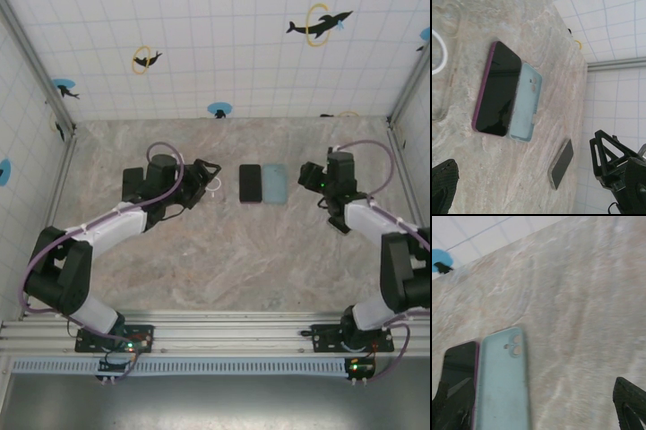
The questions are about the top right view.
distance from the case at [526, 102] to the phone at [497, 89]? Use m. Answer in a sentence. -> The distance separating the case at [526, 102] and the phone at [497, 89] is roughly 0.093 metres.
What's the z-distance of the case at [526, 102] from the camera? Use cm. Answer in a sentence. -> From the lens, the case at [526, 102] is about 35.8 centimetres away.
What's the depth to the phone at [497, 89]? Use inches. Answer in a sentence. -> The camera sees the phone at [497, 89] at a depth of 10.9 inches.
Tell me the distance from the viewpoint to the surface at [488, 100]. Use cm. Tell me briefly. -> The depth of the surface at [488, 100] is 26.3 centimetres.
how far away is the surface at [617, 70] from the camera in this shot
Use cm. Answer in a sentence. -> In this image, the depth of the surface at [617, 70] is roughly 74.9 centimetres.
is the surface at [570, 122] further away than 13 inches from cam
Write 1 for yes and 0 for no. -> 1
